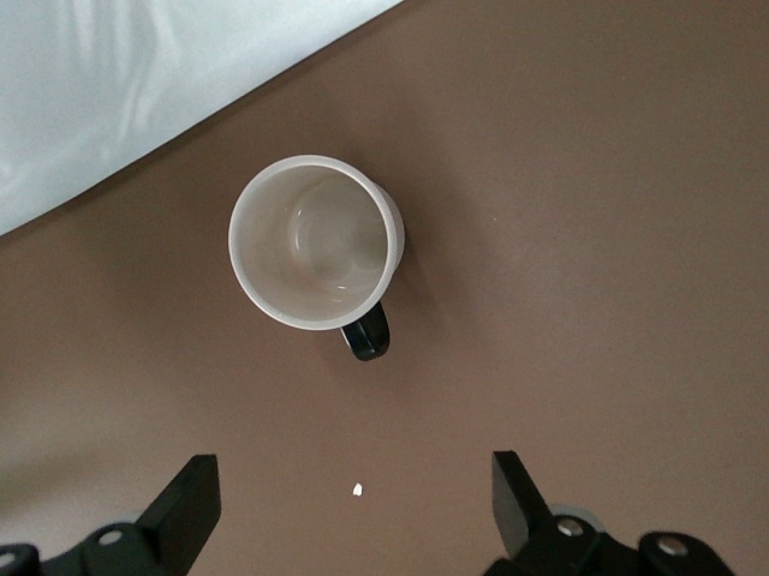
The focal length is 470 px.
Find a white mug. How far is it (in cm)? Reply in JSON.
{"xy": [316, 243], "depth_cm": 34.0}
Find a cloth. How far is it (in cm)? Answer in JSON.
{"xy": [119, 83], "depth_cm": 33.7}
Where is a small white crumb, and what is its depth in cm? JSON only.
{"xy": [357, 490], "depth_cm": 36.6}
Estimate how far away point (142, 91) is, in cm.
33.6
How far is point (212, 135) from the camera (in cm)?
33.7
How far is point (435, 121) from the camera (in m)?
0.315
